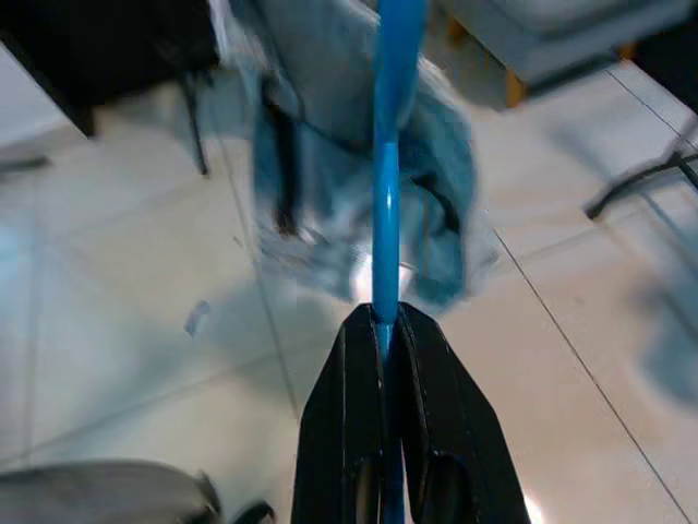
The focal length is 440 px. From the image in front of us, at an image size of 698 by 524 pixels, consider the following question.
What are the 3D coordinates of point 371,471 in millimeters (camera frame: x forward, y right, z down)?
(65, 3, 32)

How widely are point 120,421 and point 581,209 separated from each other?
3.505ft

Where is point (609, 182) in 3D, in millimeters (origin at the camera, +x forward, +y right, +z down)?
(997, 592, -165)

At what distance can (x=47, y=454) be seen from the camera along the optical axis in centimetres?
86.0

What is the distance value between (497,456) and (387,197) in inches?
2.41

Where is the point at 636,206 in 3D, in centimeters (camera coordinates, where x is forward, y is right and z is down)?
(96.3, 63.2, -10.6)

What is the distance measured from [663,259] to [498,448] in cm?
104.0

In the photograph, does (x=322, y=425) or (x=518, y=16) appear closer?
(x=322, y=425)

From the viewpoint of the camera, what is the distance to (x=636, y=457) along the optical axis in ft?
2.525

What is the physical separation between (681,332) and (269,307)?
0.822 meters

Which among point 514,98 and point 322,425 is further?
point 514,98

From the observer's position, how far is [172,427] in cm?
85.5

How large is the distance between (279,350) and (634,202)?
837 millimetres

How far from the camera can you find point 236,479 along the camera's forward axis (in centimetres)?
80.1

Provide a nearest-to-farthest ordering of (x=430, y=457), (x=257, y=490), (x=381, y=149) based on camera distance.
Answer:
(x=430, y=457) → (x=381, y=149) → (x=257, y=490)

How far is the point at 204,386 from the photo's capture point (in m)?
0.892

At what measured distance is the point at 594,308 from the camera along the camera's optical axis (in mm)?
879

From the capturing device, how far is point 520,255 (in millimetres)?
946

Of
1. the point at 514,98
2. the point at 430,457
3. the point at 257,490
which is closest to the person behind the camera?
the point at 430,457

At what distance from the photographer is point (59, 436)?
87.3 cm

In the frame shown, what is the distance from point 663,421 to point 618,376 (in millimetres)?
97

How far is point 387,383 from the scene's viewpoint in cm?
8.6

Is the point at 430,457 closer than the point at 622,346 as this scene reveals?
Yes
